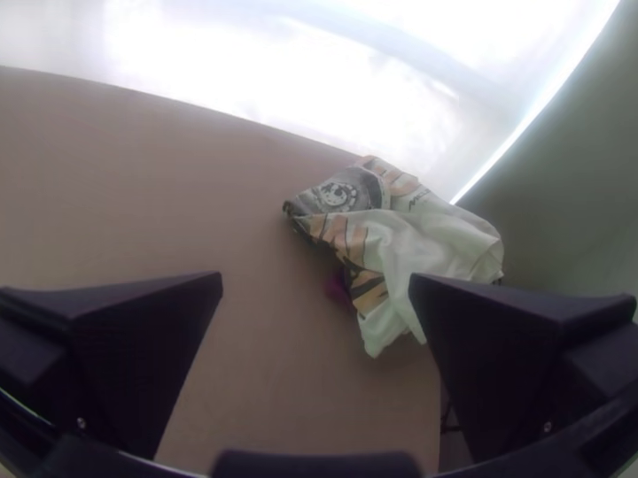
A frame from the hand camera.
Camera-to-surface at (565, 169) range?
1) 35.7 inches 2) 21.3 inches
2
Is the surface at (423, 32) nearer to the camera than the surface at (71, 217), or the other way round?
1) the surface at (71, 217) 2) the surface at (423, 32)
1
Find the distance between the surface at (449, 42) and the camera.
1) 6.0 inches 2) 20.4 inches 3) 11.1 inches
2
